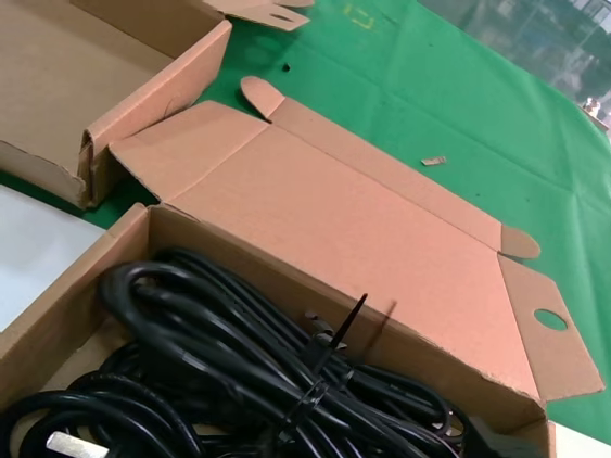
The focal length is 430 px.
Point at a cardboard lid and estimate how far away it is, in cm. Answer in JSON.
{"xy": [351, 227], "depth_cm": 28.8}
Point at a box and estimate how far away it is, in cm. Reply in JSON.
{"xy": [88, 78], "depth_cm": 30.2}
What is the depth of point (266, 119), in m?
0.360
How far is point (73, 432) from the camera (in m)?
0.167
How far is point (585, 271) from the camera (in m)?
0.445
